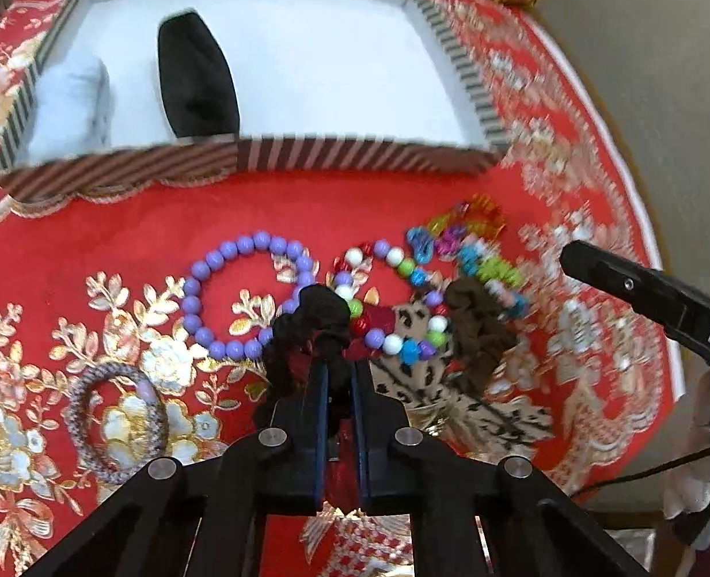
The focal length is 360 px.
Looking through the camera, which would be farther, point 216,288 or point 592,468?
point 592,468

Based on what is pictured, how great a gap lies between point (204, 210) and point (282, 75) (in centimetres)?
11.9

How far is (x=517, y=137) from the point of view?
29.0 centimetres

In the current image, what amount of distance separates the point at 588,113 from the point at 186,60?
1.642 ft

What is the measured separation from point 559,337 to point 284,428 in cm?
24.0

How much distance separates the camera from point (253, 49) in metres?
0.213

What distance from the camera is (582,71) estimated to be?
42.4 cm

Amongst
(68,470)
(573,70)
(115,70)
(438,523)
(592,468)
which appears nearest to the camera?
(438,523)

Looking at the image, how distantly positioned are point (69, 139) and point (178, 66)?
2.77 inches

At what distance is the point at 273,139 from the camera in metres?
0.161

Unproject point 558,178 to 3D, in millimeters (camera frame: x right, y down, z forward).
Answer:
(203, -108, 297)

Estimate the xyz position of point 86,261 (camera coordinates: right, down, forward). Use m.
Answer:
(-0.142, -0.014, 0.149)

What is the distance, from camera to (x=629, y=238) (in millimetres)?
327

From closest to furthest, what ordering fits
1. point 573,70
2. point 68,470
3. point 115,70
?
point 68,470 < point 115,70 < point 573,70

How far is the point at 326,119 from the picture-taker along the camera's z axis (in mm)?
216

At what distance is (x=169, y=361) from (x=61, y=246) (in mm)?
92

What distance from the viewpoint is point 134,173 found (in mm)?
156

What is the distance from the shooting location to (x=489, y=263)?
22.0 centimetres

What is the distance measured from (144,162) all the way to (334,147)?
0.332ft

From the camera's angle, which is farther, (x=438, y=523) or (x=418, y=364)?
(x=418, y=364)

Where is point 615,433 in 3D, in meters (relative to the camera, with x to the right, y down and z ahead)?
(0.249, 0.137, 0.248)

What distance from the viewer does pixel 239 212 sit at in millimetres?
185

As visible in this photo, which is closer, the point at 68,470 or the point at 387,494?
the point at 387,494
